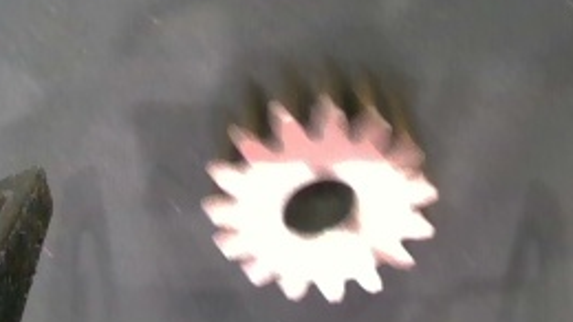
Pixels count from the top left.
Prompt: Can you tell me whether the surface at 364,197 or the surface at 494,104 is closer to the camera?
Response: The surface at 364,197

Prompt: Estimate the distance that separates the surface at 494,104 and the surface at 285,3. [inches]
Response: 1.9 inches

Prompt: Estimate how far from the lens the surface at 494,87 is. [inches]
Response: 5.9 inches

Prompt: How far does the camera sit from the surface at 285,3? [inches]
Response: 5.5 inches

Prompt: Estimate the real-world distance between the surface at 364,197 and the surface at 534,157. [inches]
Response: 1.9 inches

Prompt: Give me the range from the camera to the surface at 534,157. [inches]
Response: 6.2 inches

